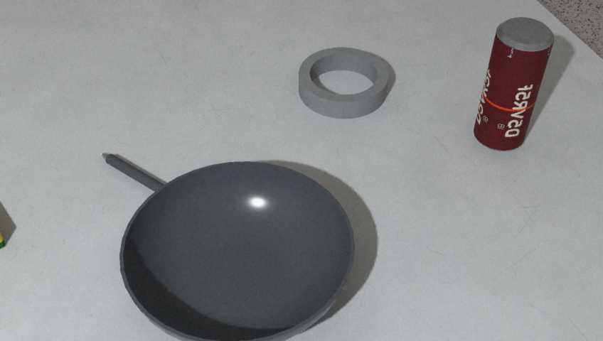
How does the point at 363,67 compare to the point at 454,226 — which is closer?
the point at 454,226

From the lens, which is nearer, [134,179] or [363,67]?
[134,179]

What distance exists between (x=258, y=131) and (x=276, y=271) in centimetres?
19.0

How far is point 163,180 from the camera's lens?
2.341ft

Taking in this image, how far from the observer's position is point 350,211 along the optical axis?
68.4 centimetres

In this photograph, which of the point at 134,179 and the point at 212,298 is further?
the point at 134,179

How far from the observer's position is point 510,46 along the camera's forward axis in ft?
2.148

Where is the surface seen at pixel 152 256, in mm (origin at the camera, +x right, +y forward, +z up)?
(-129, 616, -75)

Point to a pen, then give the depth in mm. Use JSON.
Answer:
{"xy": [132, 172], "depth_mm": 707}

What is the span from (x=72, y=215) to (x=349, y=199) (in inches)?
10.48

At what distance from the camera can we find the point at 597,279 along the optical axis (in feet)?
2.059

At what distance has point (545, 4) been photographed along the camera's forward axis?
256.2 cm

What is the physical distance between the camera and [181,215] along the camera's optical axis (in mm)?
647

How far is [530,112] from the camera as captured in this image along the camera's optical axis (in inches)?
28.01

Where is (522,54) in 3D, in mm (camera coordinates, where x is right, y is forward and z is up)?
(203, 654, 107)

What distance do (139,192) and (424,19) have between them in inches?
17.40

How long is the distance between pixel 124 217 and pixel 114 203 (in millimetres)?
22

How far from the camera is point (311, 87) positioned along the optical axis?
2.561 feet
